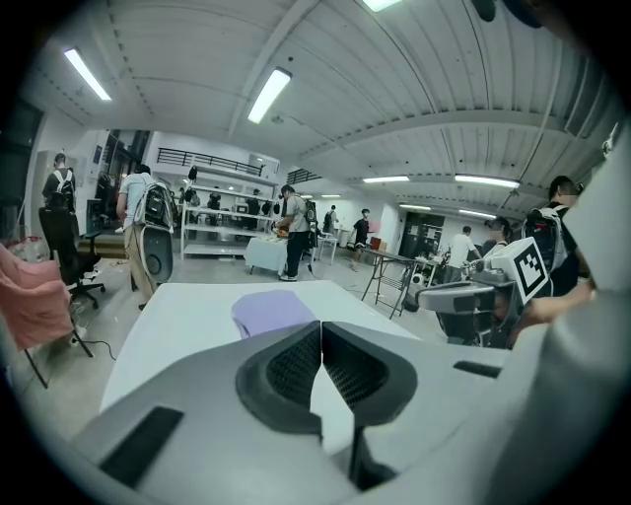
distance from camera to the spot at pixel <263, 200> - 310 centimeters
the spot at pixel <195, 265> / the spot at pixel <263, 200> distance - 192 centimeters
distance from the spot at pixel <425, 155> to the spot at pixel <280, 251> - 337 centimeters
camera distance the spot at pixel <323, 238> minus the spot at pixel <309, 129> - 125 centimeters
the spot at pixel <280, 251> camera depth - 238 centimeters
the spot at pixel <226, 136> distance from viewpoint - 259 centimeters
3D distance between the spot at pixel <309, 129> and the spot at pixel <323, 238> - 246 centimeters
